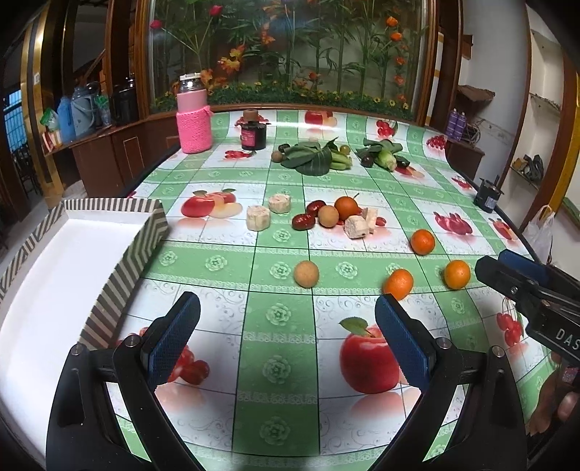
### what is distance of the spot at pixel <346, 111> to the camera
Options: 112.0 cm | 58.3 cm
112.0 cm

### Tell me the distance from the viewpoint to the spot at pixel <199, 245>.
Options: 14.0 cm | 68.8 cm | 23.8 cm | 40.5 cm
23.8 cm

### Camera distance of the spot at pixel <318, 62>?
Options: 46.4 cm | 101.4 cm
101.4 cm

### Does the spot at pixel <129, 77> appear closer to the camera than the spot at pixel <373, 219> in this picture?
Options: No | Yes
No

